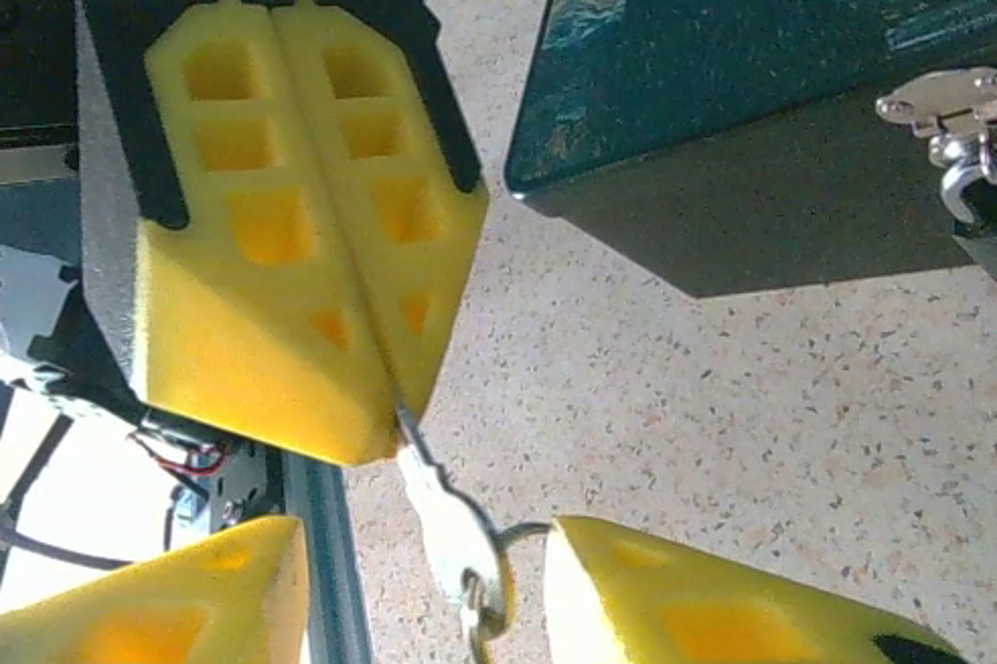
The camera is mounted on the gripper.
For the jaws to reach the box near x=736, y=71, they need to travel 72mm to the right, 31mm up and 114mm forward.
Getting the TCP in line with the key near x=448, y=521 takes 3mm to the right and 4mm up.
